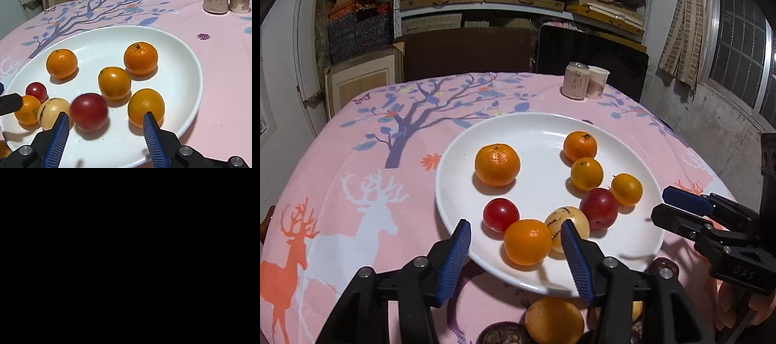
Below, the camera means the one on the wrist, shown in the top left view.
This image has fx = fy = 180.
Q: 0.02 m wide hole, the red plum at (89, 112) pass or not
A: Yes
B: No
A: B
Q: Find the depth of the red plum at (89, 112).
A: 0.273 m
B: 0.167 m
A: B
